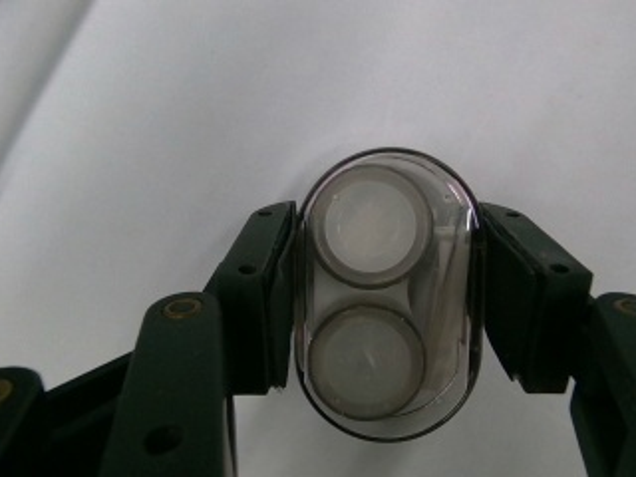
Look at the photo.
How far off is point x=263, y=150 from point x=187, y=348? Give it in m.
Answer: The distance is about 0.061 metres.
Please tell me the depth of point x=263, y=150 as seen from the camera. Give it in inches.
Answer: Around 4.3 inches.
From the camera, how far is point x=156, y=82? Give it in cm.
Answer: 10.9 centimetres or so.
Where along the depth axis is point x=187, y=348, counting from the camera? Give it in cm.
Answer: Its depth is about 6.2 centimetres.
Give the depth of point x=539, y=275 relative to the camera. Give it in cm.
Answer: 6.8 centimetres.
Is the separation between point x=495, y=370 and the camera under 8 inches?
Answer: yes
